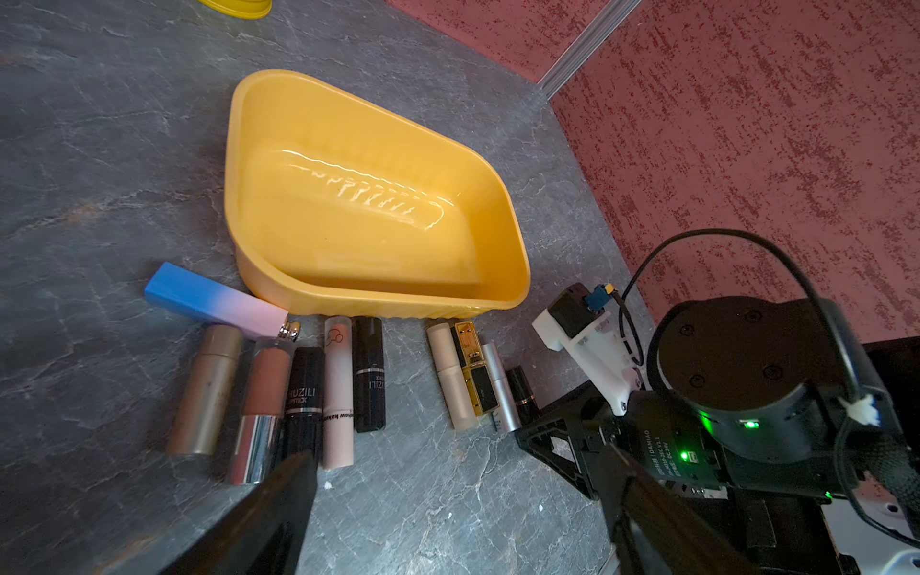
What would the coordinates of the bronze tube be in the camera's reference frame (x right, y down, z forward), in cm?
(-13.4, 5.2, 17.4)

